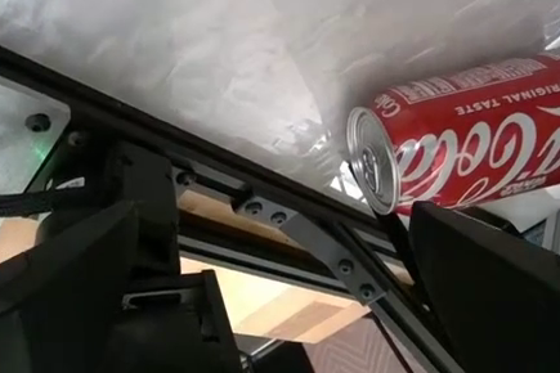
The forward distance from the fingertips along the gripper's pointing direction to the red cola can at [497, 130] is 8.0cm.
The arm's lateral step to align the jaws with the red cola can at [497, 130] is 10.8cm right.
